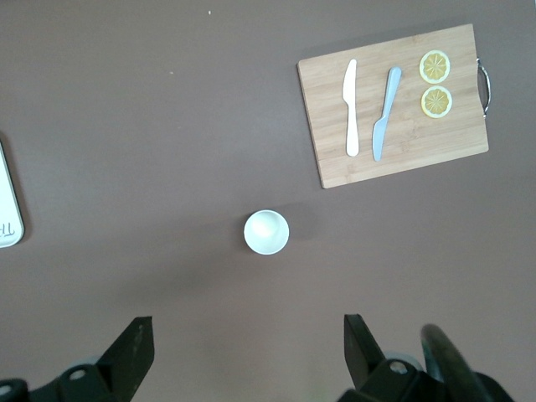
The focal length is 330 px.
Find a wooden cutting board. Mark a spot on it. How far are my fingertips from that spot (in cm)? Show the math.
Where the fingertips would meet: pixel (248, 320), depth ~ 16.4 cm
Wooden cutting board: pixel (420, 140), depth ~ 61.9 cm
Ahead = object depth - fingertip depth = 61.9 - 16.4 = 45.5 cm
Right of the fingertips ~ 29.9 cm
Down from the fingertips ~ -17.9 cm
Distance = sqrt(ahead**2 + right**2 + down**2) = sqrt(45.5**2 + 29.9**2 + (-17.9)**2) = 57.3 cm
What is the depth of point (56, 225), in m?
0.611
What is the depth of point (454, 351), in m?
0.112
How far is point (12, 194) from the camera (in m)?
0.595
